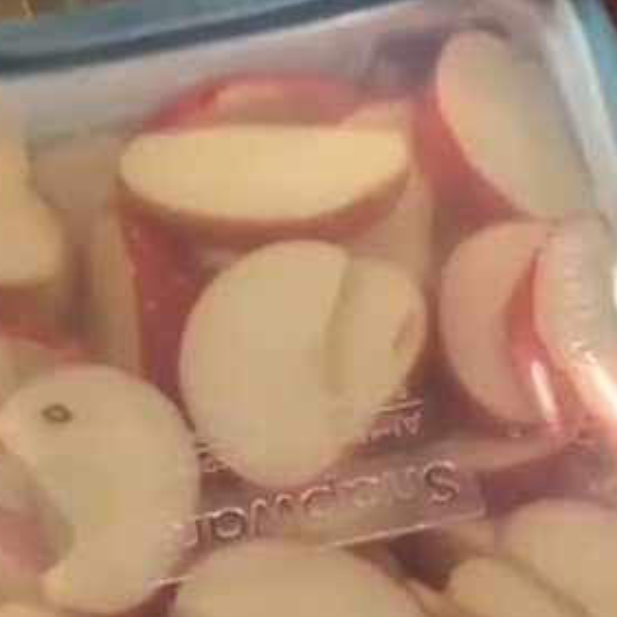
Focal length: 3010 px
How wide do my fingers need to spread to hold the apple slice white flesh at pixel (264, 181) (mm)? No need to be exact.
24 millimetres
Estimate the actual length of the apple slice white flesh at pixel (264, 181). I need it in mm. No need to be exact.
61 millimetres
How far does the apple slice white flesh at pixel (264, 181) lie from the point of view of this shot (mm)? No need to be exact.
644 millimetres
